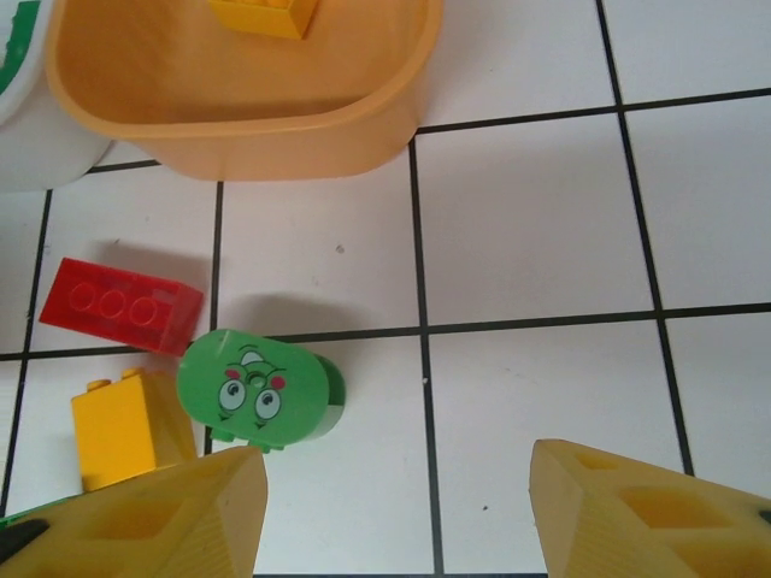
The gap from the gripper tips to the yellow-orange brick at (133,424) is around 5.5 inches.
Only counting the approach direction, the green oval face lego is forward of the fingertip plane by 3.1 inches.
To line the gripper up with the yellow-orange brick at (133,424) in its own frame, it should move 4.0 inches to the left and 2.2 inches down.
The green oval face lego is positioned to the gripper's left.
